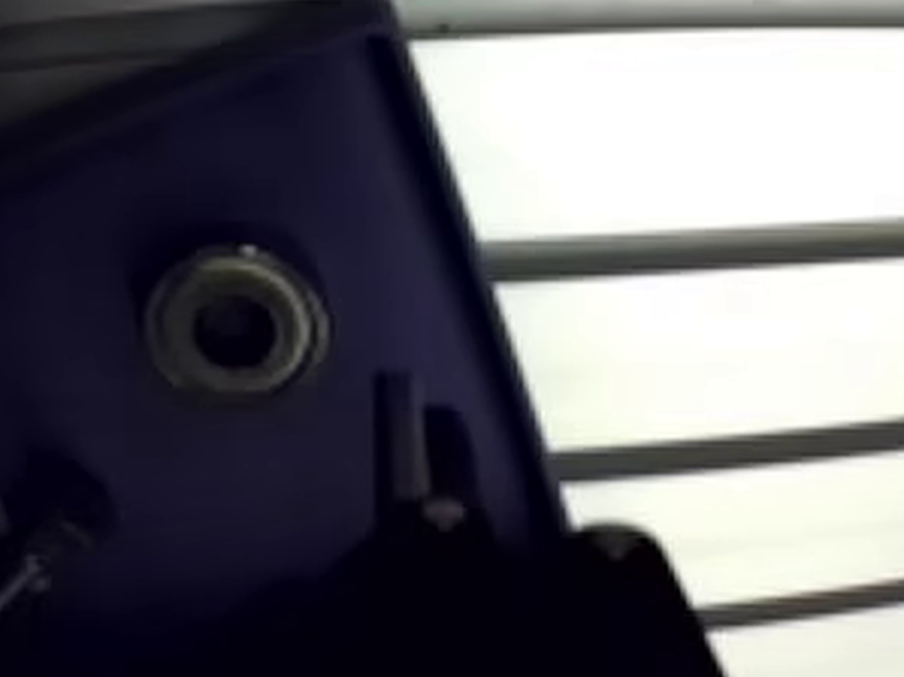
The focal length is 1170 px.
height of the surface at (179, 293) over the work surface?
Approx. 0.7 inches.
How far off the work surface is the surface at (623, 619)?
Approx. 4.8 inches.
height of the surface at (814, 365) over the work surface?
Approx. 0.0 inches.
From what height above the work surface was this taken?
Approx. 8.2 inches.
